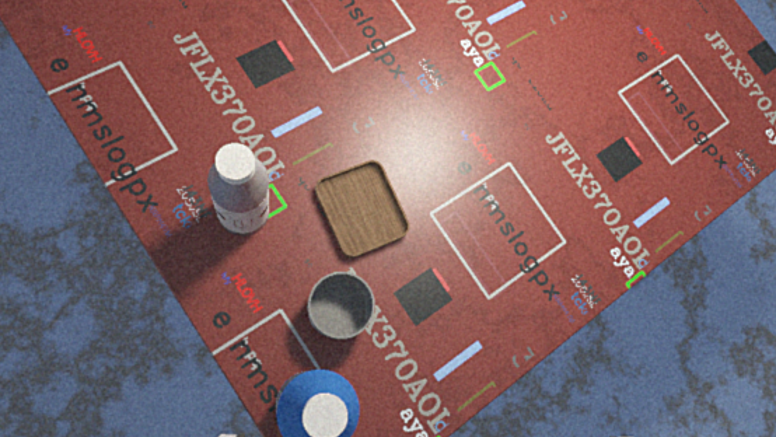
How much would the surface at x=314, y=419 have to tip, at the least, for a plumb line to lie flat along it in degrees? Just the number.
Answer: 90
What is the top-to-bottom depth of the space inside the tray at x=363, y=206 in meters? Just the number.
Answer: 0.009
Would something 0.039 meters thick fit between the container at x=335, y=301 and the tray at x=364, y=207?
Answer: no
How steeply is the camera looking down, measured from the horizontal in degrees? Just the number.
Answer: 71
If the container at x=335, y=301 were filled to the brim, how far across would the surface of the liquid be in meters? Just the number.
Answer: 0.061
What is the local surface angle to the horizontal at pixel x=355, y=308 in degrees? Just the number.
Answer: 0
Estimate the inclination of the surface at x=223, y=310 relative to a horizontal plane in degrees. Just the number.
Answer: 0
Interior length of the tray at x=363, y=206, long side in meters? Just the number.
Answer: 0.088
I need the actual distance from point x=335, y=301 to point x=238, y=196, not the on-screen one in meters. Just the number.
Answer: 0.165
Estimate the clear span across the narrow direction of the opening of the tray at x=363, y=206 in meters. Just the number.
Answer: 0.075
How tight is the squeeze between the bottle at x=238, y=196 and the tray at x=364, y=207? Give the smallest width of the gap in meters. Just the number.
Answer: 0.052
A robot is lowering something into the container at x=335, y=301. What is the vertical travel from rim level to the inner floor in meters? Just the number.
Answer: 0.035
